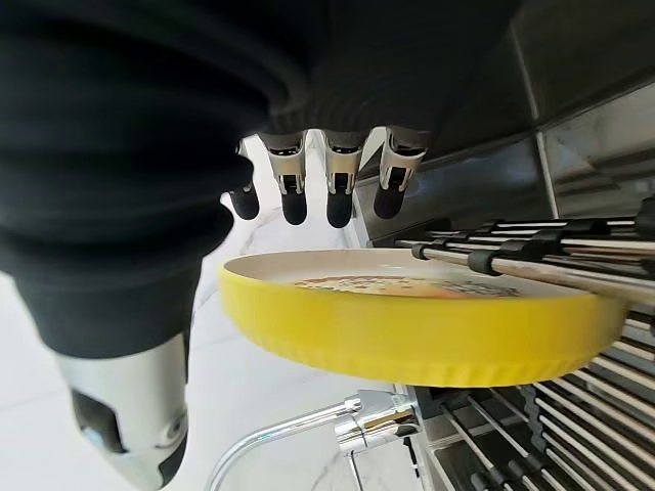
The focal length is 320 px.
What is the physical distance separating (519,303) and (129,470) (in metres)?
0.123

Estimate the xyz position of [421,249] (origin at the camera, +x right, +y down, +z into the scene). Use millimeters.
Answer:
(80, -9, 236)

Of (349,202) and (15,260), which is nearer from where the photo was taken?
(15,260)

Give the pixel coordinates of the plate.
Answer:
(409, 327)

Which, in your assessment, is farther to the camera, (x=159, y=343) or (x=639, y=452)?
(x=639, y=452)

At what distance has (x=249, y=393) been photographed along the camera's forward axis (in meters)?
0.511

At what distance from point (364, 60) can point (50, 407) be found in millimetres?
620

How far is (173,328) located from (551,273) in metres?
0.144

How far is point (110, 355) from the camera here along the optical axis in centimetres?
6.2

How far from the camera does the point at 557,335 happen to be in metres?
0.107

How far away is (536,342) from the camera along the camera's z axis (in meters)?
0.106

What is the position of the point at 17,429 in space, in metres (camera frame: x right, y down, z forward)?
(-0.424, 0.242, 0.460)

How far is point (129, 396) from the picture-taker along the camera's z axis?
0.223 feet

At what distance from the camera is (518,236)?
0.601ft

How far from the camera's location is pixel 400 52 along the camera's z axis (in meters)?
0.061

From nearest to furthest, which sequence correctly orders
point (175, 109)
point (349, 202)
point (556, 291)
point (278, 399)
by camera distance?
point (175, 109), point (556, 291), point (349, 202), point (278, 399)

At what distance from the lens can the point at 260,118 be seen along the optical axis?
63mm

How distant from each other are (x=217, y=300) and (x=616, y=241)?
0.474m
